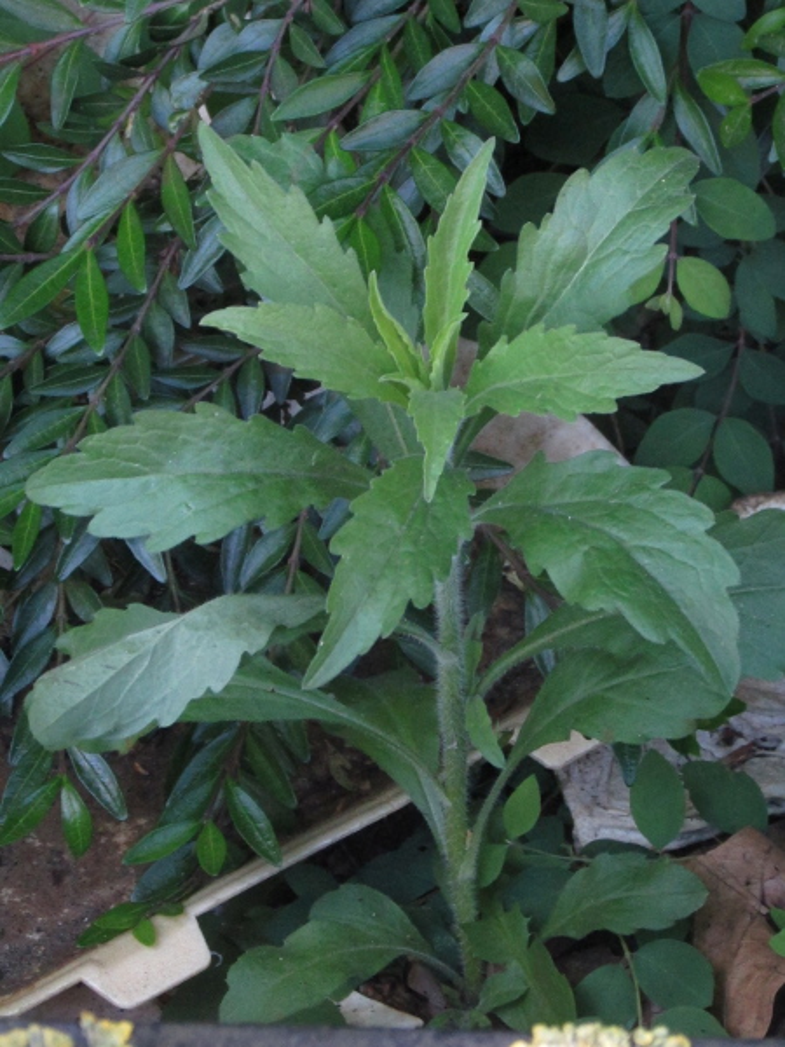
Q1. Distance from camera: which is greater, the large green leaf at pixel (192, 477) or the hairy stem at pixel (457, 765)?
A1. The hairy stem

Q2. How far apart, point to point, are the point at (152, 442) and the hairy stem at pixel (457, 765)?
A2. 140 mm

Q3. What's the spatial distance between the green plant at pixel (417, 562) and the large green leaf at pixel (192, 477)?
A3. 62 mm

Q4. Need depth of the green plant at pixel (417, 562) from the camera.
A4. 409 mm

